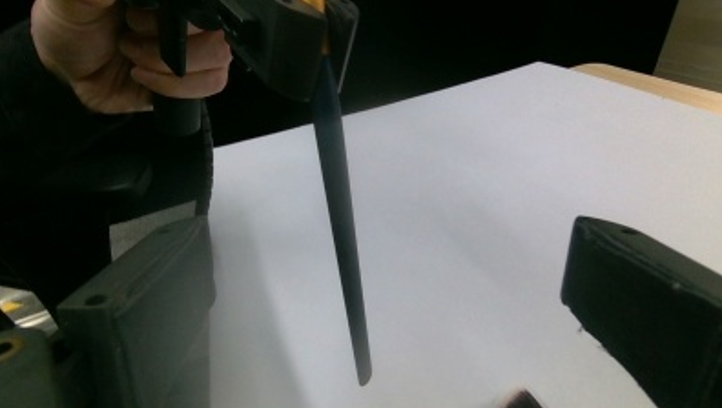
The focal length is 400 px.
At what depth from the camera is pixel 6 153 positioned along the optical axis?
0.242 metres

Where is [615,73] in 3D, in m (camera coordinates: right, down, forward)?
(0.365, -0.187, 0.574)

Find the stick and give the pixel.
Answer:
(338, 228)

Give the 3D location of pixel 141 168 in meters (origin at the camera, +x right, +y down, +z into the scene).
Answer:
(-0.216, -0.035, 0.382)

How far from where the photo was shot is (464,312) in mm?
246

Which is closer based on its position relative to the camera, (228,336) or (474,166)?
(228,336)

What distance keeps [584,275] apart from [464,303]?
17.4 centimetres

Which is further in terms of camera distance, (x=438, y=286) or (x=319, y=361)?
(x=438, y=286)

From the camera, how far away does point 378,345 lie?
23.5 centimetres

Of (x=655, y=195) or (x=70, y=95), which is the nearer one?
(x=70, y=95)

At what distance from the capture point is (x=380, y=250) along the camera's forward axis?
0.305 metres

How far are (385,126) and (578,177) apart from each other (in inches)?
8.85

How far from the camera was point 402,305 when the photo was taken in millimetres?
258

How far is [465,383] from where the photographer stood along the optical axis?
209mm

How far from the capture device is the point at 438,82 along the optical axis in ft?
3.139

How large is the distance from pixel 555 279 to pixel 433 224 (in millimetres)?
98

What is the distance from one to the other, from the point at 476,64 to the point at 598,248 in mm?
984

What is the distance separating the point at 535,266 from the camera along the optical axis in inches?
10.58
